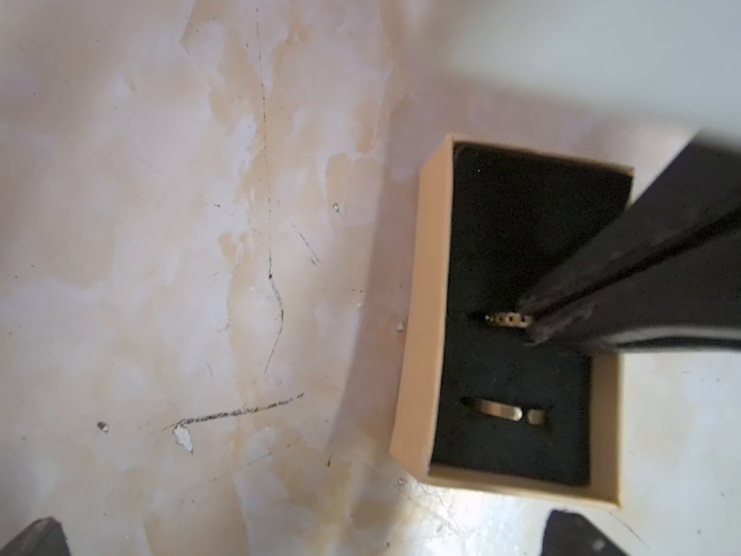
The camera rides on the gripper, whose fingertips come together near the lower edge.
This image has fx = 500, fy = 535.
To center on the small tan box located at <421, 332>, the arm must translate right.
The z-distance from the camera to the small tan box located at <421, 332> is 13.0 cm.
